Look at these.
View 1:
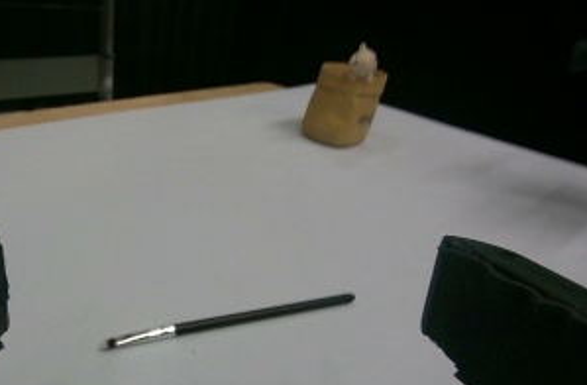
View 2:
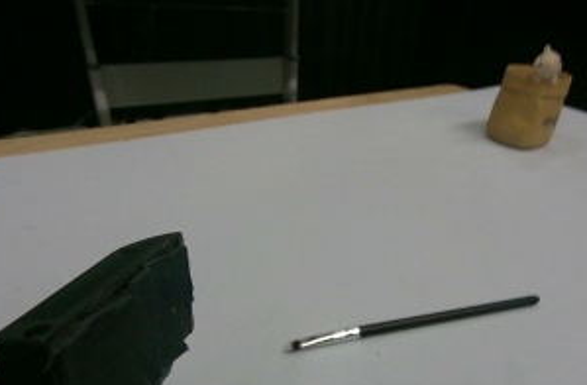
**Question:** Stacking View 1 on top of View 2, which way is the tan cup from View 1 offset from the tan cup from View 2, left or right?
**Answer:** left

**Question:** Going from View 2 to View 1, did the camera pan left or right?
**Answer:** right

